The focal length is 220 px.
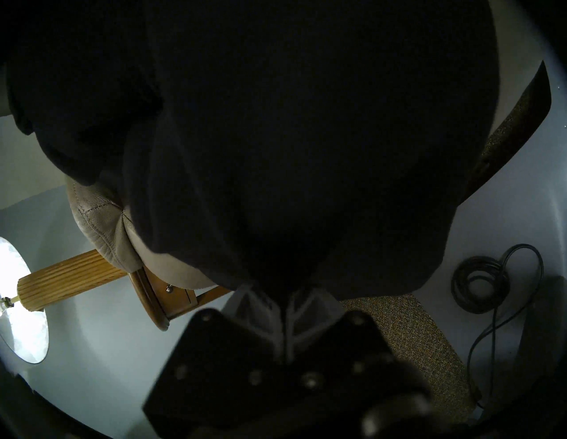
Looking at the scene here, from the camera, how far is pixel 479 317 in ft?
1.19

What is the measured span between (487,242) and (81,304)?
1.41 metres

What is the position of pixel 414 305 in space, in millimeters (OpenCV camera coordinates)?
(400, 270, 596)

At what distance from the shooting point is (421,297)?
1.541 ft

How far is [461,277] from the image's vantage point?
37.8 centimetres

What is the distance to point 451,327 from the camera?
42.0 cm

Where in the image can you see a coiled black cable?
(482, 285)

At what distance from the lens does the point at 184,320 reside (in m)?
0.93

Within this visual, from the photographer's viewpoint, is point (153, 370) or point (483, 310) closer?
point (483, 310)

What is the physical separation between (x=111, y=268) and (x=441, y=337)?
1027 millimetres

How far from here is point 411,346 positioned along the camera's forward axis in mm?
639

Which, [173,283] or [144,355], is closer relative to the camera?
[173,283]

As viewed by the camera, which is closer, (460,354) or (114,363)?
(460,354)

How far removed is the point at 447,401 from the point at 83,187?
3.599ft

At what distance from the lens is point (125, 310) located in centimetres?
86.6

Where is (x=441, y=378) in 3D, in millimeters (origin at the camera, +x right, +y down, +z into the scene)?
(525, 532, 555)

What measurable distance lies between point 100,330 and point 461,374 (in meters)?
1.36

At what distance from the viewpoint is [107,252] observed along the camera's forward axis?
10.86 inches
